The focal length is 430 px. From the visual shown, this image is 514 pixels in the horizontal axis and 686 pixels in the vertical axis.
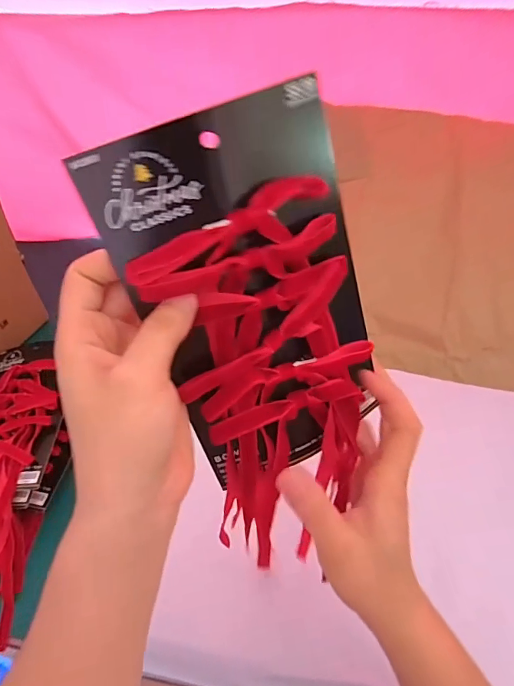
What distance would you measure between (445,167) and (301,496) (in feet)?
1.675

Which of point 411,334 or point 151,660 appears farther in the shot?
point 411,334

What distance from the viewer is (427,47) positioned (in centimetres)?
78.4

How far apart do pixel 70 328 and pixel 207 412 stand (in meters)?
0.085

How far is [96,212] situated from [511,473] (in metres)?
0.496

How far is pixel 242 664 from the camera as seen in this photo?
0.354 metres

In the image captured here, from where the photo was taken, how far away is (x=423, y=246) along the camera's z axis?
0.575 meters

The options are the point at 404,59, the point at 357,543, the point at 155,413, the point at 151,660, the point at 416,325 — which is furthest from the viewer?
the point at 404,59

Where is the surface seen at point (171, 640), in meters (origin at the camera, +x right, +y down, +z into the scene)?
(-0.070, 0.242, 0.352)

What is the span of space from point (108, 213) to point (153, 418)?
0.310 feet

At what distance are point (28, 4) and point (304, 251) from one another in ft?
2.104

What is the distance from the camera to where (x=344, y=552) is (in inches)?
9.55

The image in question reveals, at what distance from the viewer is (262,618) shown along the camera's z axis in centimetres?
36.3

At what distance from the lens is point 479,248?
1.835ft

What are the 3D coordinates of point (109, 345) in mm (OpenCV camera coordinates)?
(-70, 1, 205)

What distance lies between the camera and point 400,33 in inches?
29.71

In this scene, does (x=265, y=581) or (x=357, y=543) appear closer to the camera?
(x=357, y=543)

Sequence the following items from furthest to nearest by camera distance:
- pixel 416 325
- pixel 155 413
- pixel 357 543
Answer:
pixel 416 325 > pixel 357 543 > pixel 155 413

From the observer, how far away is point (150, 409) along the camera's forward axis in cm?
17.4

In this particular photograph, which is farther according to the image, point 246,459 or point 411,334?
point 411,334

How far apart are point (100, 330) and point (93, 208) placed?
0.182ft

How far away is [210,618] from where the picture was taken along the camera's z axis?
0.361 metres

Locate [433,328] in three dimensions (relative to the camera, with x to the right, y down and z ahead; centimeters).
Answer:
(23.1, -1.9, 56.9)
